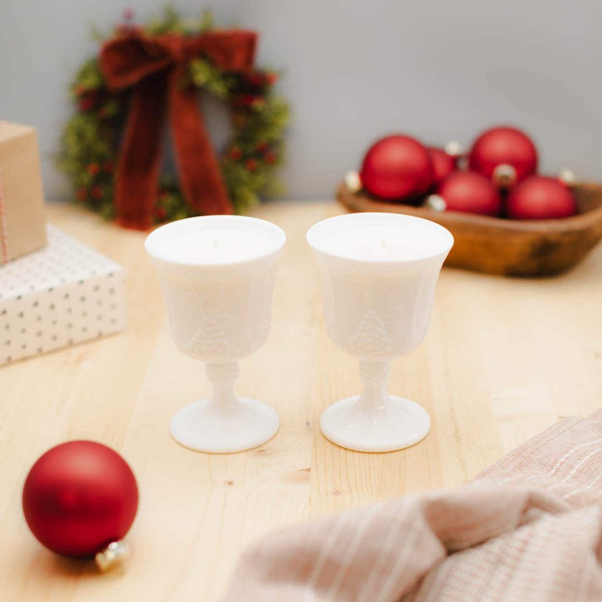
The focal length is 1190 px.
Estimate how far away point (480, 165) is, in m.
0.980
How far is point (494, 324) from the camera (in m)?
0.856
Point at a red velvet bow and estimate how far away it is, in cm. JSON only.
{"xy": [183, 113], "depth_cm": 101.6}
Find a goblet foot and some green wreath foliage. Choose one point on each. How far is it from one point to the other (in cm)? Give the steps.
Goblet foot: at (223, 427), depth: about 71.6 cm
Green wreath foliage: at (111, 113), depth: about 102.2 cm
Offset across the image: about 26.5 cm
Depth offset = 102.2 - 71.6 = 30.6 cm
Total distance = sqrt(offset across the image^2 + depth offset^2) = sqrt(26.5^2 + 30.6^2) = 40.5 cm
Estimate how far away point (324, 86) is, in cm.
105.1
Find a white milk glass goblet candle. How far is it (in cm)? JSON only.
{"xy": [377, 316], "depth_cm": 67.3}
